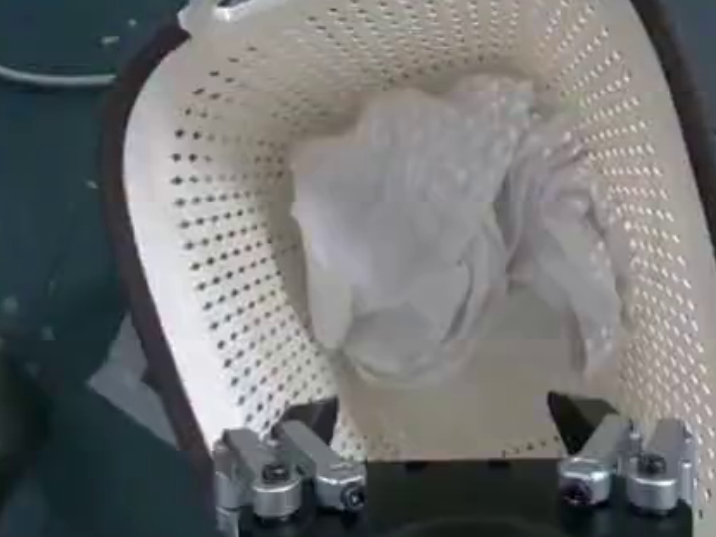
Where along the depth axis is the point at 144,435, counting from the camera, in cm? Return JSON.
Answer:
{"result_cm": 40.7}
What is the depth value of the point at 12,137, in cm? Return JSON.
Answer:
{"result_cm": 37.9}
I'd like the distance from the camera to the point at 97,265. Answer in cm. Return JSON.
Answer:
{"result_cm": 38.7}
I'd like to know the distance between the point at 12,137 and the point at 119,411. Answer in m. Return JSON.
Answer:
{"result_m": 0.189}
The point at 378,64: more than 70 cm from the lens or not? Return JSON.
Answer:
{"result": false}
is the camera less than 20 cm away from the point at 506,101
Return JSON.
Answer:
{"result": false}
